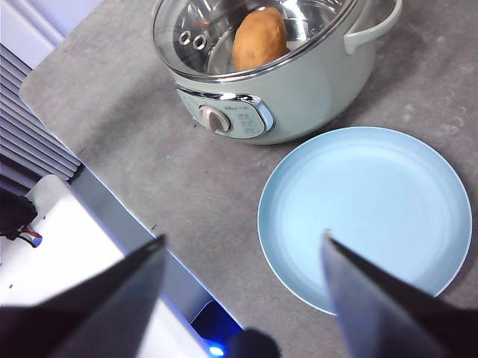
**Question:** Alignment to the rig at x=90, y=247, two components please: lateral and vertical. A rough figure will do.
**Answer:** Left: 210 millimeters, then down: 183 millimeters.

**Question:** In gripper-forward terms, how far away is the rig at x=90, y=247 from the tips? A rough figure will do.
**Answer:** 281 millimeters.

